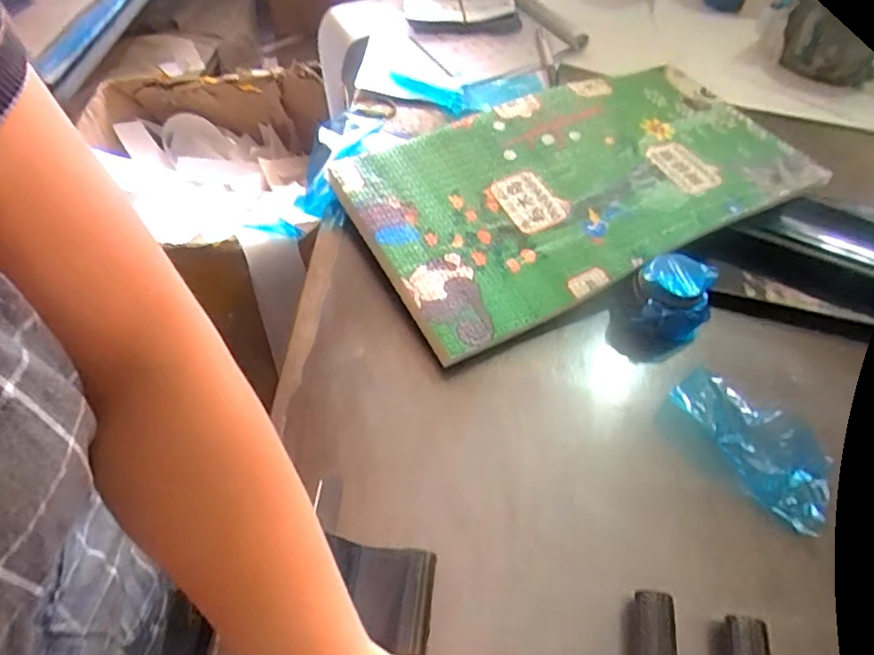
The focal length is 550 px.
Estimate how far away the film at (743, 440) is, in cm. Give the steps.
Endpoints: (694, 369), (824, 525)
Actual span ≈ 16.3 cm
Span in pixels = sqrt((824 - 694)^2 + (525 - 369)^2) = 203 px
Distance from the camera = focal length * actual span / span in pixels = 550 * 16.3 / 203 = 44.2 cm
